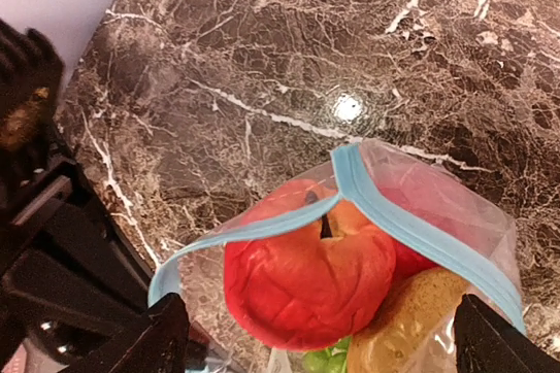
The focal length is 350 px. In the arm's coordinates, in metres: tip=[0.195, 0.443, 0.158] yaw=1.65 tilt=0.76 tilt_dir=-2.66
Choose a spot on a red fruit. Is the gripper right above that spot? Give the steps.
Red fruit: at (301, 292)
Where the gripper would land: (398, 262)
Gap right in the image ≈ -0.015 m
Gap up in the image ≈ 0.004 m
Image right, in the arm's axes = (cos(yaw), sin(yaw)) = (cos(1.65), sin(1.65)) = (-0.079, 0.997)
Image up, in the arm's axes = (-sin(yaw), cos(yaw)) = (-0.997, -0.079)
Move = gap right × image right + gap up × image up = -0.015 × (-0.079, 0.997) + 0.004 × (-0.997, -0.079) = (-0.003, -0.015) m
Target = tip + move = (0.195, 0.443) + (-0.003, -0.015) = (0.192, 0.428) m
Distance to move = √((-0.003)² + (-0.015)²) = 0.015 m
Lined up (within 0.02 m)? 0.015 < 0.02, so yes
